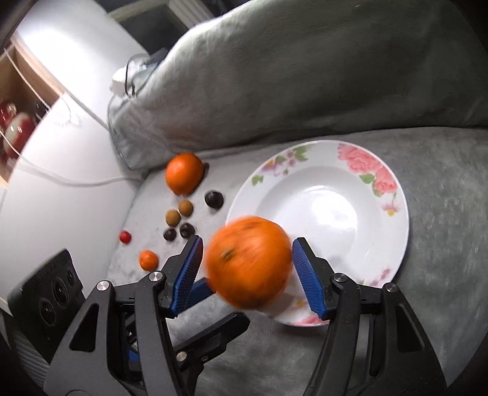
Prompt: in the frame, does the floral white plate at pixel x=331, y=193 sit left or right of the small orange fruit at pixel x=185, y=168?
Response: Right

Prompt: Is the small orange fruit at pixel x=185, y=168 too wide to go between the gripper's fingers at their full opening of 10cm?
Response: Nope

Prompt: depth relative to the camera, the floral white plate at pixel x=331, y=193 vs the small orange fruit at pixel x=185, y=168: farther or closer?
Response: Closer

